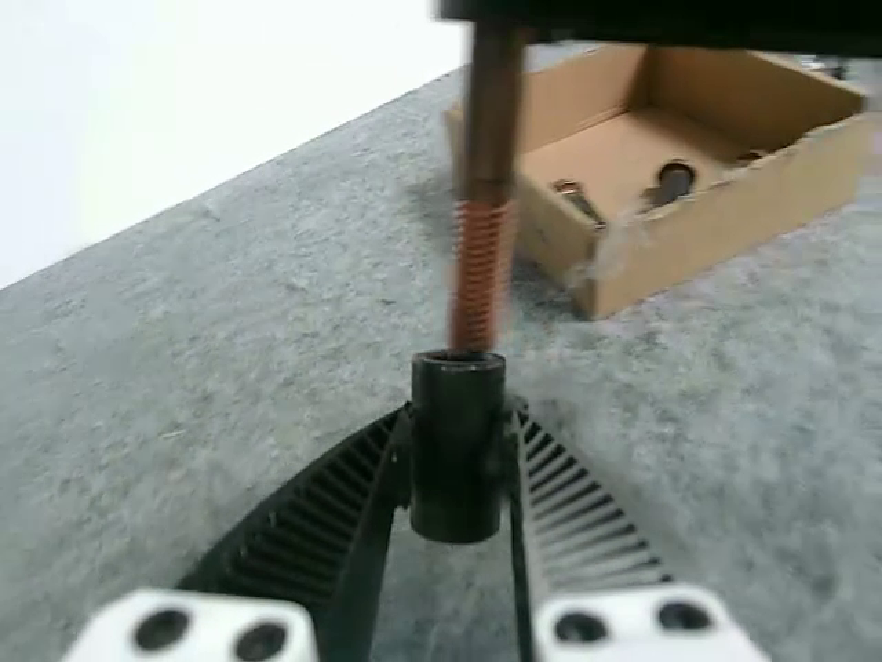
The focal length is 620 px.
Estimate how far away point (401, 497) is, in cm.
12.3
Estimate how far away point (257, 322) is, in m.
0.326
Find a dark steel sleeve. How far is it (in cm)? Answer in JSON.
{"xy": [458, 396], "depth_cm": 12.3}
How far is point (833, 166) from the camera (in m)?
0.277
